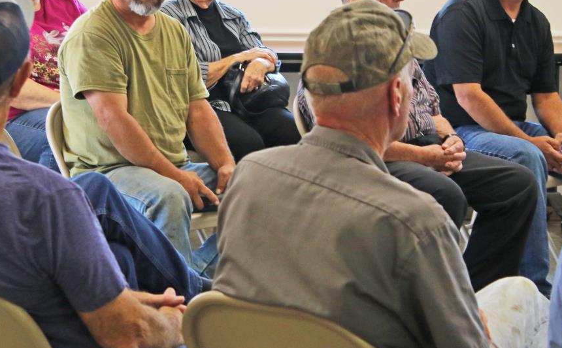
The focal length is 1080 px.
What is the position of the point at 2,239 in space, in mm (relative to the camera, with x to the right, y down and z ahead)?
(-467, 110, 1791)

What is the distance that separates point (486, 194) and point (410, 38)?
202 cm

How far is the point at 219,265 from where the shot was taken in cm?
183

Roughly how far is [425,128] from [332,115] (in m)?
2.07

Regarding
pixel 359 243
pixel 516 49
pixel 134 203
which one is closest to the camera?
pixel 359 243

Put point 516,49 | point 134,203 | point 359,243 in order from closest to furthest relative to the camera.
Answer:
point 359,243, point 134,203, point 516,49

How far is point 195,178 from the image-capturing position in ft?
11.8

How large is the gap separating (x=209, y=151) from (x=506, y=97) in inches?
52.6

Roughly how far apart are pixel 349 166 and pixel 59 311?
0.58 meters

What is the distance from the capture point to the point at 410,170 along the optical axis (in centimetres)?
362

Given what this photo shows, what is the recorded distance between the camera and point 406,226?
65.7 inches

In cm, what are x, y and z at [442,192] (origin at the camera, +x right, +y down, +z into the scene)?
(53, 6, 357)

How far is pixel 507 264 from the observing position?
12.6 ft

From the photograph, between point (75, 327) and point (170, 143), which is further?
point (170, 143)

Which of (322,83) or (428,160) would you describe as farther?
(428,160)

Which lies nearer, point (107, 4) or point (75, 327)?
point (75, 327)

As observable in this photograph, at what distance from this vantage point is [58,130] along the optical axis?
3.69m

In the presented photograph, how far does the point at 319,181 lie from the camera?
1.76 m

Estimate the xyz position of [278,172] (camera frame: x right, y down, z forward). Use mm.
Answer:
(-5, -2, 1803)

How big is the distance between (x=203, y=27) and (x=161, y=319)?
2522mm

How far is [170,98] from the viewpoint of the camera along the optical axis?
370 cm

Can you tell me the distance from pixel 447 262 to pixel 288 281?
10.0 inches

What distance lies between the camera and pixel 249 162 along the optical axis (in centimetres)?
187
